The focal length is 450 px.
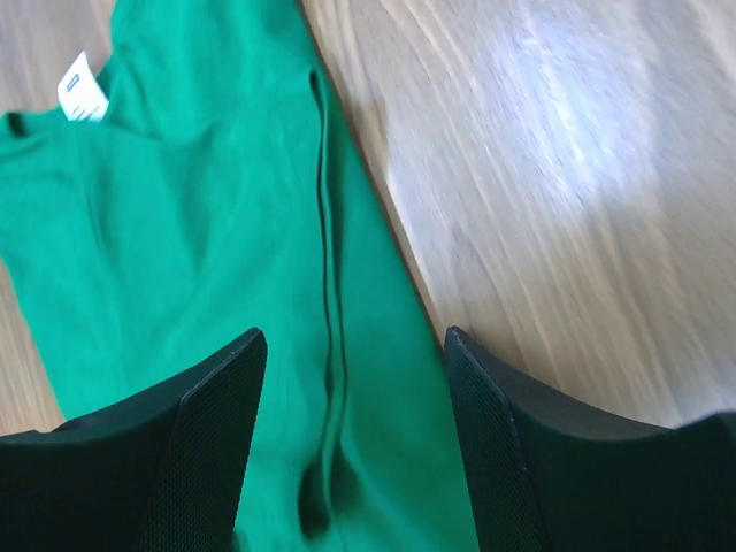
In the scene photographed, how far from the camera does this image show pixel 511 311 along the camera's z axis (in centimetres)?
14.2

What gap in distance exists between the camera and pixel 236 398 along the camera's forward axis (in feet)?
0.386

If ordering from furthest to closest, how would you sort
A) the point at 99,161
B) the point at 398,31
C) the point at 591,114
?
the point at 99,161 → the point at 398,31 → the point at 591,114

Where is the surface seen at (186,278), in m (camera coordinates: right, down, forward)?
(-0.082, 0.000, 0.200)

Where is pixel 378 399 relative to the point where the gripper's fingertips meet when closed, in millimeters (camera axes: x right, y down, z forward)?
(9, 24, 12)

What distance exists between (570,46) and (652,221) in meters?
0.054

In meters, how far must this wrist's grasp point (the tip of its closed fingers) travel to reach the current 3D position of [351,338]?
0.014

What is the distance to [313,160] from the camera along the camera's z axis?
0.535 feet

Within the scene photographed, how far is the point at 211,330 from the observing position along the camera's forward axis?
0.196 m

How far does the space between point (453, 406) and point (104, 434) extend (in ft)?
0.326

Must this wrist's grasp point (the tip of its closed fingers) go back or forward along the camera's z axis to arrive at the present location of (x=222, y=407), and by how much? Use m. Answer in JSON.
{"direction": "back", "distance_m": 0.042}

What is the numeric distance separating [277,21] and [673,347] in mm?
169

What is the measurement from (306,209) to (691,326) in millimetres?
125

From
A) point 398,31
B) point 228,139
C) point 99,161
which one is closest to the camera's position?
point 398,31

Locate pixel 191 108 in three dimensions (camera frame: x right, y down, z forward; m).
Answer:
(-0.076, -0.071, 0.188)

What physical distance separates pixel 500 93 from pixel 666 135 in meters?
0.047

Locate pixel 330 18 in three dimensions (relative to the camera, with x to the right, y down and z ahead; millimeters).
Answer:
(-15, -94, 162)

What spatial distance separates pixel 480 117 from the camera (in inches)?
5.53

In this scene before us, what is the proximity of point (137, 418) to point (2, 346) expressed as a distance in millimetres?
318

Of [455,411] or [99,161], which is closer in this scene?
[455,411]

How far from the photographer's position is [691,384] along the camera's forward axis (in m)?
0.121

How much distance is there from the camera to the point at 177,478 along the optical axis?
0.083m

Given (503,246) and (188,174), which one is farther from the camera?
(188,174)

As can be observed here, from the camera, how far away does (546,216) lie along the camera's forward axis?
0.134 m

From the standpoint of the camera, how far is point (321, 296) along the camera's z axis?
0.548 feet

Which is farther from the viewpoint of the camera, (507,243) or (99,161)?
(99,161)

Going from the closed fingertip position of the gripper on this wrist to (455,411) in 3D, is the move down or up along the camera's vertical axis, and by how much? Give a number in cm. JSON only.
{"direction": "down", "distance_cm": 2.0}
